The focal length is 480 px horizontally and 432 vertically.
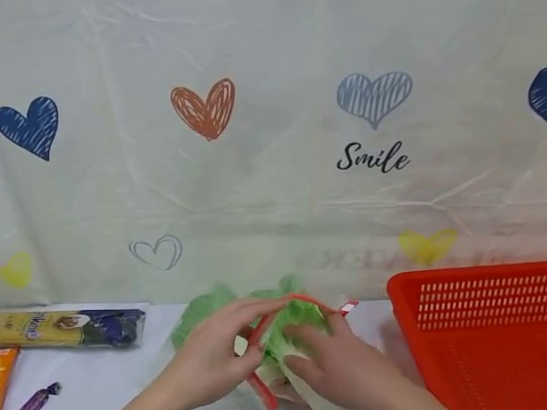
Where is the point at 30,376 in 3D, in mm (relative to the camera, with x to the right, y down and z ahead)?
(-333, 260, 608)

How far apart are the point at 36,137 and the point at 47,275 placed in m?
0.255

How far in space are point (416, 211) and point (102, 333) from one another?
0.473 m

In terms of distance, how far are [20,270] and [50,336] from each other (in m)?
0.126

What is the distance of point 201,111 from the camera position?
581 millimetres

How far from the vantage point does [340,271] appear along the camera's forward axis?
2.396 feet

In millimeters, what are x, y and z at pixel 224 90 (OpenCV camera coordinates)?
(-58, -145, 570)

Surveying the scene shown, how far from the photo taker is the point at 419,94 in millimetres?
572

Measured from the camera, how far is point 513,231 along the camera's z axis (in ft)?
2.218

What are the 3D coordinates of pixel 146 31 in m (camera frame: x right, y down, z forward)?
(-0.136, -0.204, 0.527)

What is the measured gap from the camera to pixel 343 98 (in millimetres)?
582

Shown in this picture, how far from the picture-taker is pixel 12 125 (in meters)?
0.574

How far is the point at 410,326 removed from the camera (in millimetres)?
550

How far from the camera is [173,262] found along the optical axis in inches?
28.27

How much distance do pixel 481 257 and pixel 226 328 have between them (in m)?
0.451

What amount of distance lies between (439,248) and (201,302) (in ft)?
1.135

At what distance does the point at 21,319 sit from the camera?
67.4 centimetres
